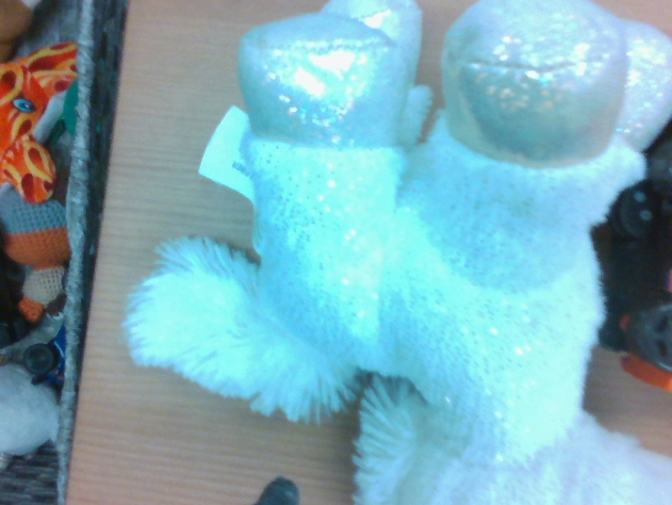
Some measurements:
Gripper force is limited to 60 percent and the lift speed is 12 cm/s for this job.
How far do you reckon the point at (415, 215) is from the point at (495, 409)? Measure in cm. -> Best guess: 5.4 centimeters.
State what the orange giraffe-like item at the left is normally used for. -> Playing with or cuddling.
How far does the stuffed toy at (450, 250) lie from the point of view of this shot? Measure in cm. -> The depth is 18.6 centimeters.
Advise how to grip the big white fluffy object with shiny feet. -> Gently, around its soft body.
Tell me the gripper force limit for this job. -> The gripper force is limited to 60 percent.
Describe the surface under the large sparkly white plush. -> It is lying on a light brown surface with a wood grain.
